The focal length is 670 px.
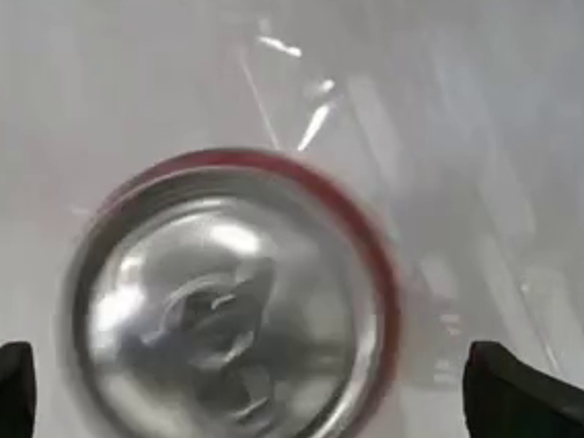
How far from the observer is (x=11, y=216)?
237mm

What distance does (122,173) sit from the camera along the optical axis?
0.24 meters

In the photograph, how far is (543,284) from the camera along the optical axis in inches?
9.01

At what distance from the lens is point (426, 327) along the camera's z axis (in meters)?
0.23

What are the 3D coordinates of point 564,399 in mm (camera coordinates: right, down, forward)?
(34, 23, 89)

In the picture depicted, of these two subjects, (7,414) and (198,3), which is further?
(198,3)

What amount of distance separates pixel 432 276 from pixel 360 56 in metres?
0.08

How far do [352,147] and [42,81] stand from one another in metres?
0.12

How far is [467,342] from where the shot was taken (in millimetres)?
228

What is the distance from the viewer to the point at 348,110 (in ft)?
0.77

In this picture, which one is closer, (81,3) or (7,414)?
(7,414)

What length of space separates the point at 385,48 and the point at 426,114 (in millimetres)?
27

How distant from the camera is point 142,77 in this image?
0.24 meters

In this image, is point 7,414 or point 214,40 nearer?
point 7,414

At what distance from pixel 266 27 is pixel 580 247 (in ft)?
0.42

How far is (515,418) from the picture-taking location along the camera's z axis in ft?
0.31

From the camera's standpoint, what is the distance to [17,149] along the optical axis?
0.784 ft

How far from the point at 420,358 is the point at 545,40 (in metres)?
0.11

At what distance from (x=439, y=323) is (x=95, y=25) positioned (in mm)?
161

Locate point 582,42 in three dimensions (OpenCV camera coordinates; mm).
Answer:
(93, -57, 235)

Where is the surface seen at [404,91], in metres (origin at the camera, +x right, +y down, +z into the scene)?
(0.037, -0.043, 0.236)
